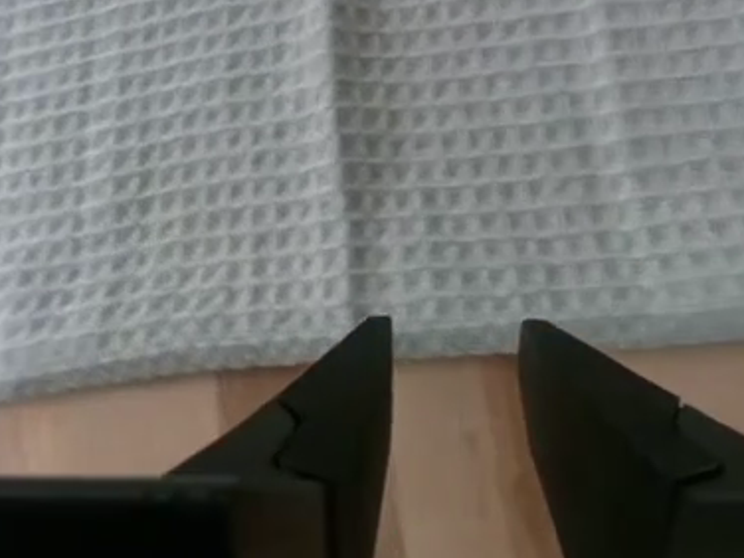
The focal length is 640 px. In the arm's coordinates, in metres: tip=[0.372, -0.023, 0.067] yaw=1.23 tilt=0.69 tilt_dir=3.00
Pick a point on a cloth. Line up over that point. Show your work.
Cloth: at (185, 121)
Going straight down, the gripper lands at: (478, 392)
Offset right in the picture ≈ -0.080 m
Offset up in the picture ≈ 0.076 m
Picture right, in the arm's axes = (cos(yaw), sin(yaw)) = (cos(1.23), sin(1.23)) = (0.334, 0.942)
Picture up, in the arm's axes = (-sin(yaw), cos(yaw)) = (-0.942, 0.334)
Move = offset right · picture right + offset up · picture up = -0.080 · (0.334, 0.942) + 0.076 · (-0.942, 0.334) = (-0.098, -0.050) m
Goal = tip + move = (0.372, -0.023) + (-0.098, -0.050) = (0.274, -0.073) m
Length of the move = √((-0.098)² + (-0.050)²) = 0.110 m
Lined up before the move (within 0.02 m)? 0.110 ≥ 0.02, so no
